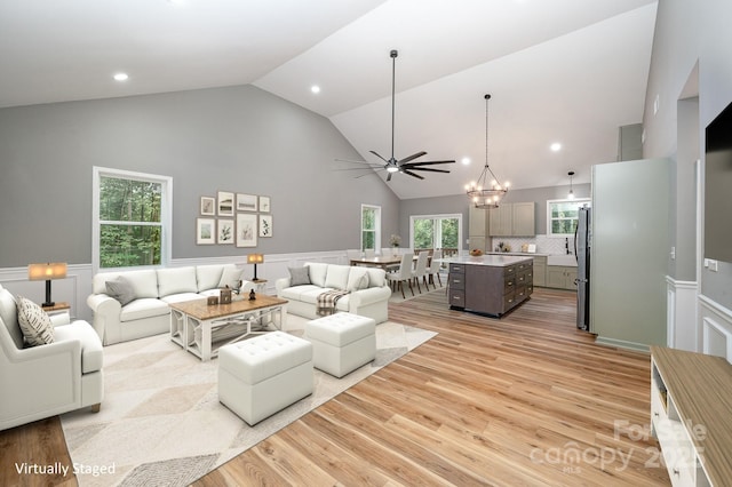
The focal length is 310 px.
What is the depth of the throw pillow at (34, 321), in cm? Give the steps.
Edge pixels: (21, 296), (34, 347)
Real size ≈ 37.2 cm
Size in pixels = √((34 - 21)² + (347 - 296)²) = 53 px
Depth = focal length · real size / size in pixels = 310 · 37.2 / 53 = 217.6 cm
